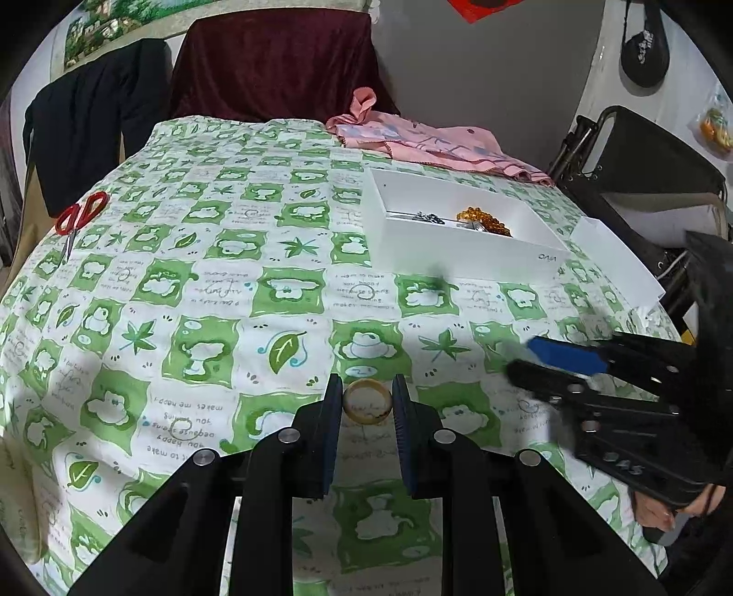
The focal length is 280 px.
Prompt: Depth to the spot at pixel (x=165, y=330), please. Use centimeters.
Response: ~13.5 centimeters

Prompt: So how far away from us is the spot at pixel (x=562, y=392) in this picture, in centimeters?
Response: ~11.6 centimeters

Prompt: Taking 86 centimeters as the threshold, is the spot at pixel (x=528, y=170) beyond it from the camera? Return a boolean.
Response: False

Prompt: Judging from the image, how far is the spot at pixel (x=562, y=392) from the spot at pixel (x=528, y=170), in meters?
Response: ~0.632 meters

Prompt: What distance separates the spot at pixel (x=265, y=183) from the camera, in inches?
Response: ~10.6 inches

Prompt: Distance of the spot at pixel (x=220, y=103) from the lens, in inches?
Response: ~16.6 inches

